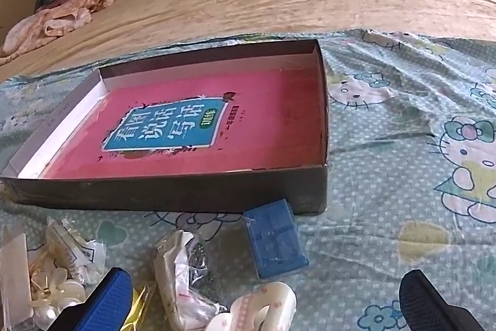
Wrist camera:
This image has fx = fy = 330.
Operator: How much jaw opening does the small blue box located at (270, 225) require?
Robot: About 2.9 cm.
